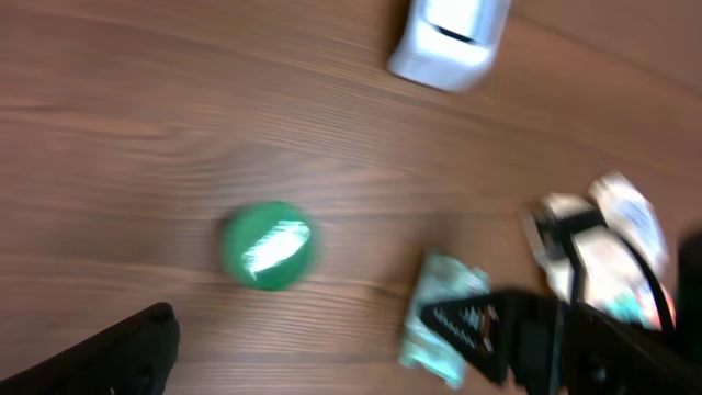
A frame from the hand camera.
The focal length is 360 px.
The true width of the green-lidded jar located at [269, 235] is 6.6 cm.
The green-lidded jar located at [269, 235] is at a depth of 25.4 cm.
